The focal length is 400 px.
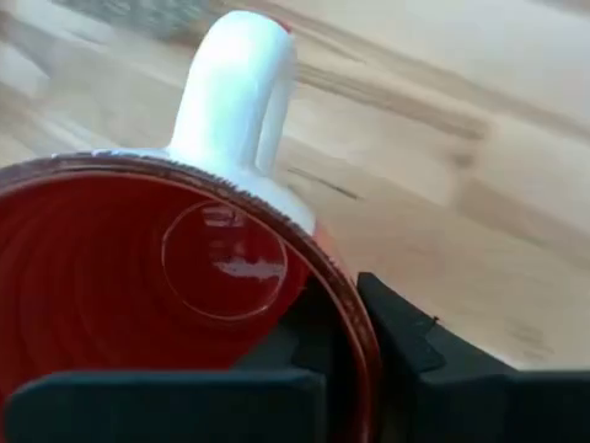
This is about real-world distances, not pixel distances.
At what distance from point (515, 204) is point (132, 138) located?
7.80 inches

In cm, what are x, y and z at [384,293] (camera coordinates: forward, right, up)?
(8.9, 2.0, -1.6)

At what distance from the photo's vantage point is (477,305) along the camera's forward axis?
166 millimetres

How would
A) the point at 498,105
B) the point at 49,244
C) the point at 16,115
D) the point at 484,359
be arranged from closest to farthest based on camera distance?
the point at 484,359, the point at 49,244, the point at 498,105, the point at 16,115

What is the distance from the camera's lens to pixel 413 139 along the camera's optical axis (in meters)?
0.17

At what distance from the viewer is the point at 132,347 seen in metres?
0.12

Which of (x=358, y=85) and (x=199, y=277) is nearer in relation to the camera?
(x=199, y=277)

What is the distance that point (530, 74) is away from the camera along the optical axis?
155mm

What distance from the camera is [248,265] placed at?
0.13 m

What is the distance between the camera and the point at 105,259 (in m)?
0.12

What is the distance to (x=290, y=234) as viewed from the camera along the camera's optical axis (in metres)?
0.07

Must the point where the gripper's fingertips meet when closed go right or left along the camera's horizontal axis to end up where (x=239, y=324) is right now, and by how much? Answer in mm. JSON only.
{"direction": "left", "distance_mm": 33}

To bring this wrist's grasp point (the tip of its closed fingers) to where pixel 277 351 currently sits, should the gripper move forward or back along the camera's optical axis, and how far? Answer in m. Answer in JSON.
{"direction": "back", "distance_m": 0.045}

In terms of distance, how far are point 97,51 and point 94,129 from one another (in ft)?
0.15

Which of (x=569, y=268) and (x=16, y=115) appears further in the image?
(x=16, y=115)

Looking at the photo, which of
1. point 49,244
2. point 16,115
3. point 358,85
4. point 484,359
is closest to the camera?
point 484,359

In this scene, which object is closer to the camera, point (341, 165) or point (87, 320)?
point (87, 320)

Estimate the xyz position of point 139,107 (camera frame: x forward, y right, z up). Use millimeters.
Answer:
(224, -86, 63)

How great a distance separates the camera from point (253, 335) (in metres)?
0.13

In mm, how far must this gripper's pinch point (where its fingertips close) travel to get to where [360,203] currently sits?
80

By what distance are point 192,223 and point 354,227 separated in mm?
81

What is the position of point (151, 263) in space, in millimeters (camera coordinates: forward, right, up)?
(131, -46, -14)

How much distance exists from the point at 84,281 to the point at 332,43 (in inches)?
5.64

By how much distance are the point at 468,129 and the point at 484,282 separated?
0.212ft

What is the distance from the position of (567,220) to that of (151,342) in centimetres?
16.0

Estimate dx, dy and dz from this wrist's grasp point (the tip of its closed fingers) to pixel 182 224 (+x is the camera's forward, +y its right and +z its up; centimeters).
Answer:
(2.1, -5.1, 1.9)

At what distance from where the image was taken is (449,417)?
47 millimetres
